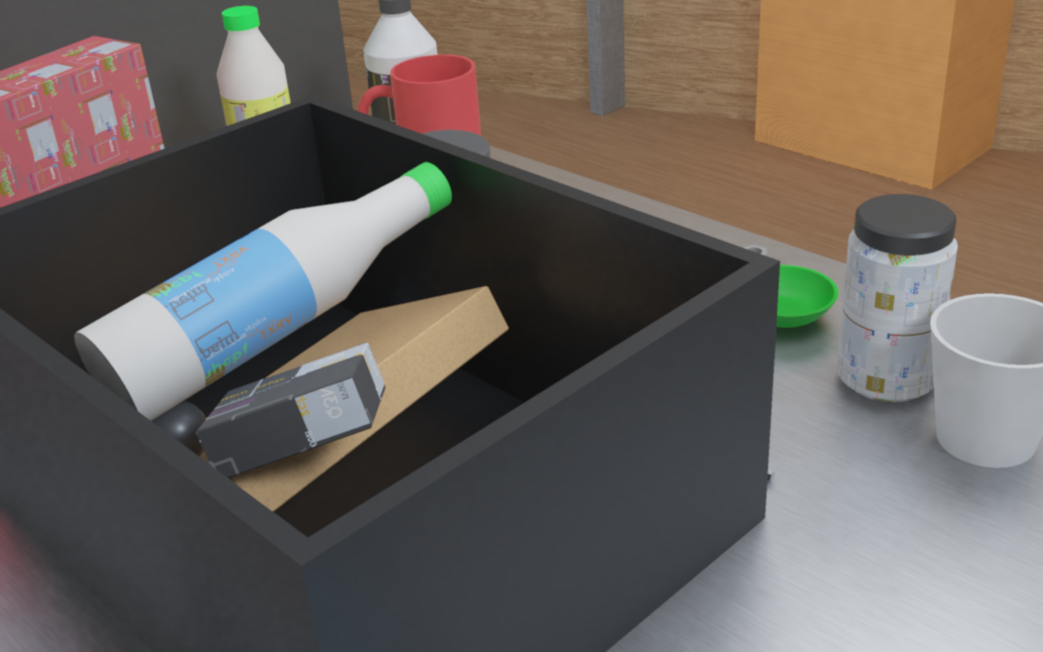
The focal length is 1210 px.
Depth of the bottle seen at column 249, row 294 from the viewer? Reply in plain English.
Around 25.6 in.
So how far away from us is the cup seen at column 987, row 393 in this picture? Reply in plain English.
About 27.3 in.
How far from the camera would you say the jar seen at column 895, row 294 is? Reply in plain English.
Estimated at 29.3 in.
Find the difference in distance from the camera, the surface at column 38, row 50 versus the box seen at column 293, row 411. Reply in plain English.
It's 19.3 in deeper.
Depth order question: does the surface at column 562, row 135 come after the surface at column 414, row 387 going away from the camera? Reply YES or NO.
YES
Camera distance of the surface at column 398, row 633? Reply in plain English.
I'd say 19.4 in.
